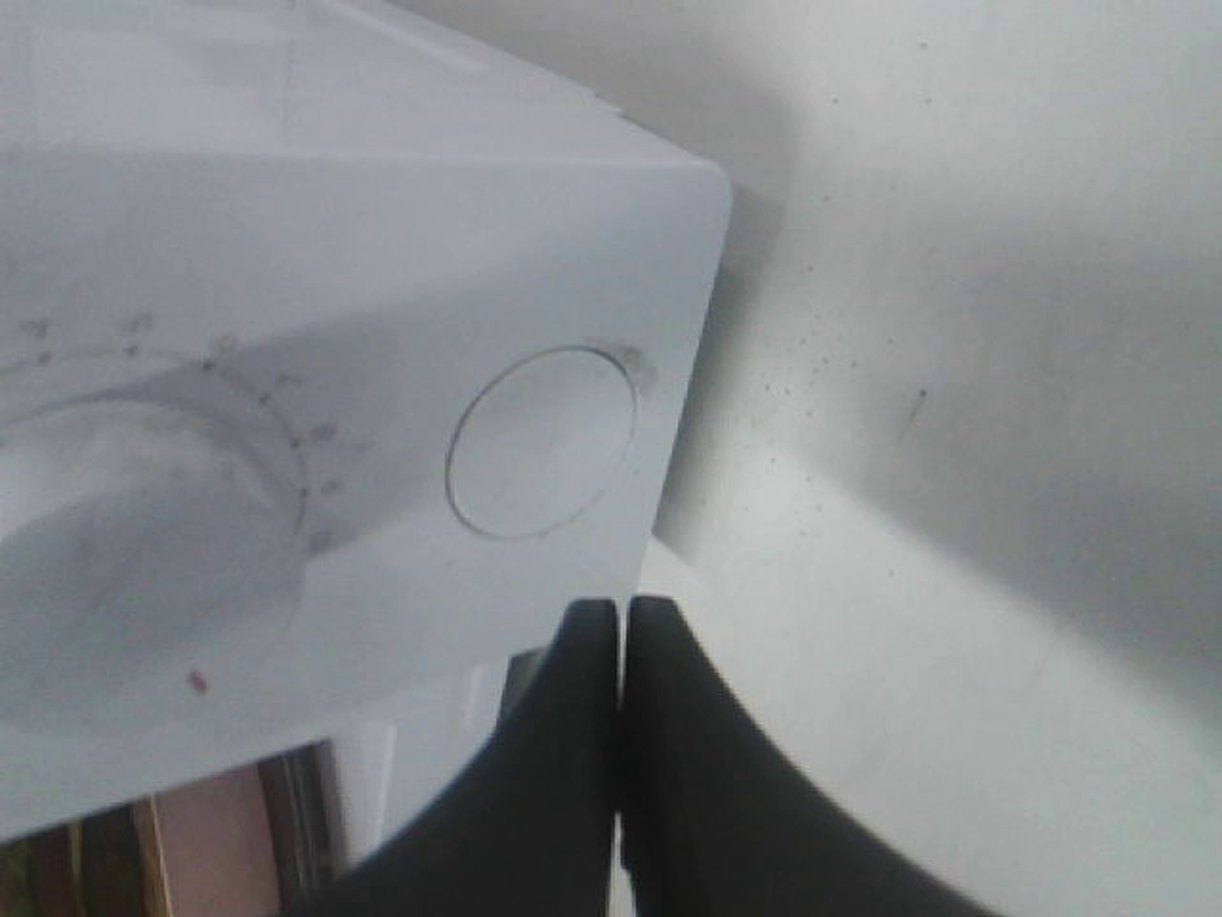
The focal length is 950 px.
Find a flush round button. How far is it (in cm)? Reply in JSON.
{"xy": [545, 434], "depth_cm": 15.0}
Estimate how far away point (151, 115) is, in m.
0.108
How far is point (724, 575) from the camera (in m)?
0.189
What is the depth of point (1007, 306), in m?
0.135
